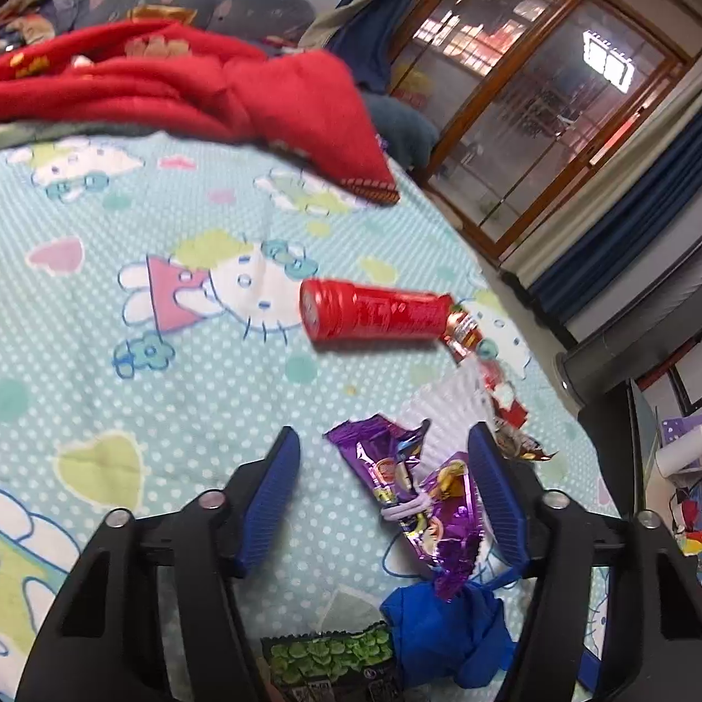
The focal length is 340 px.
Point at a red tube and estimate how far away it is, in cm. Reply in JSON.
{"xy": [369, 316], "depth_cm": 17.8}
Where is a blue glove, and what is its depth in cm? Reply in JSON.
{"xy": [441, 630], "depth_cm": 8.8}
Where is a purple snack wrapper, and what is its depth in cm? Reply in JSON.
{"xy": [413, 487], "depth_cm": 12.4}
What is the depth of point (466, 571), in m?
0.106
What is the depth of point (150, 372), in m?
0.116
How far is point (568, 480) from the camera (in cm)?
22.2
